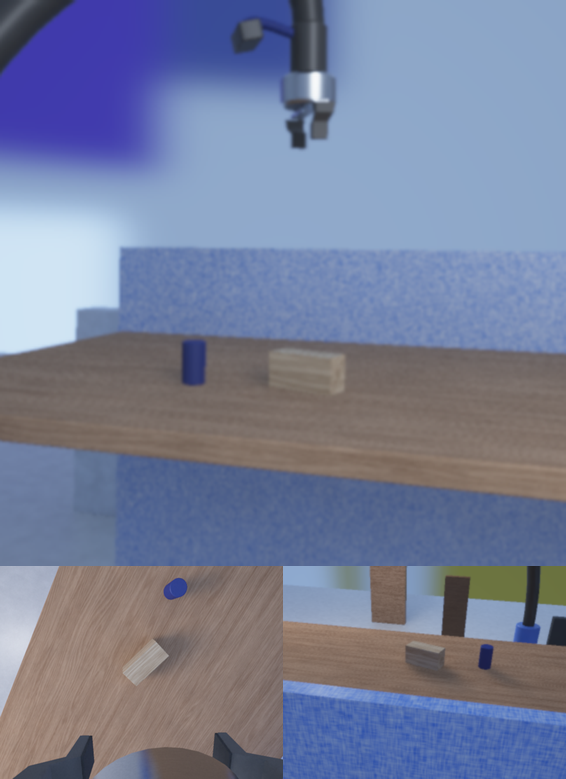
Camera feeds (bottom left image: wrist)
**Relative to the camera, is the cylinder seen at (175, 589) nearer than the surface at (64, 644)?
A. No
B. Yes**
B.

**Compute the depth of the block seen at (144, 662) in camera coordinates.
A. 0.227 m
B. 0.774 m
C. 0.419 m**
C.

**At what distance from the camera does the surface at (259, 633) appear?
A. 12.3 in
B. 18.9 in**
B.

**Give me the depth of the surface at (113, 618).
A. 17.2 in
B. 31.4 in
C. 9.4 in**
A.

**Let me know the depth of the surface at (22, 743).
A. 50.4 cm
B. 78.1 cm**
A.

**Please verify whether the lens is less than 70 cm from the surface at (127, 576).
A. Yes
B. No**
A.

